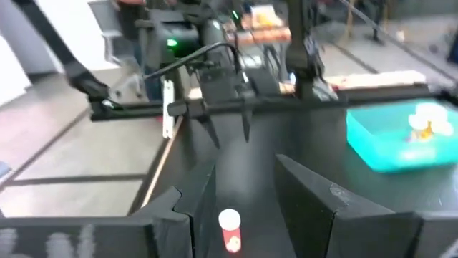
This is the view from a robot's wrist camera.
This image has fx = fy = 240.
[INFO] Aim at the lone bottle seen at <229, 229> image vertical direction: Down
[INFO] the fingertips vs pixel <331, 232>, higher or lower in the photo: Higher
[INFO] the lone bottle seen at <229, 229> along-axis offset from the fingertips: 5 in
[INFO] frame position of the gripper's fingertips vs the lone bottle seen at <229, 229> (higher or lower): Higher
